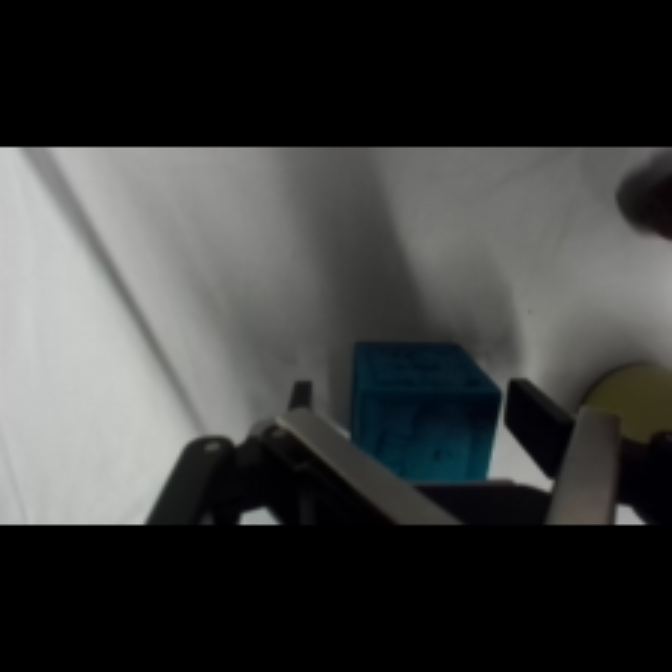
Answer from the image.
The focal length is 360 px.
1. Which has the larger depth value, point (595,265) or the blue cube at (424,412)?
I think point (595,265).
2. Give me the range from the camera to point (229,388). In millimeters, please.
Point (229,388) sits about 192 millimeters away.
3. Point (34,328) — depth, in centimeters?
It's about 18.0 centimeters away.
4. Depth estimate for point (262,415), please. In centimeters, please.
Estimated at 19.7 centimeters.
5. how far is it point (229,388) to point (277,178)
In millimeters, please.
Around 107 millimeters, point to point.
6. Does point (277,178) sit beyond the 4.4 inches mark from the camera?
Yes
